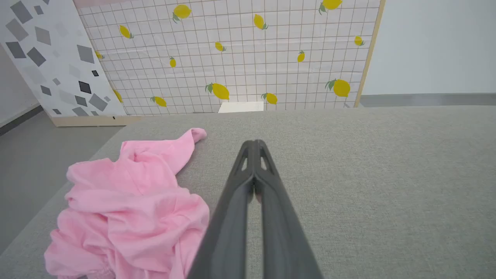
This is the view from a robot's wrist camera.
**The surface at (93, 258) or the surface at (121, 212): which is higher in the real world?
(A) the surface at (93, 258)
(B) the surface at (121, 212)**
(B) the surface at (121, 212)

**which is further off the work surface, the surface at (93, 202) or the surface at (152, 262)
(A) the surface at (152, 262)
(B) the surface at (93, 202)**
(B) the surface at (93, 202)

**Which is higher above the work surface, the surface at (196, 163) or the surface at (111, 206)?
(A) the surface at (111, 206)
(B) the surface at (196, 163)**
(A) the surface at (111, 206)

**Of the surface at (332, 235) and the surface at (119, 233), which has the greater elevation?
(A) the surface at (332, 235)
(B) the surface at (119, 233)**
(B) the surface at (119, 233)

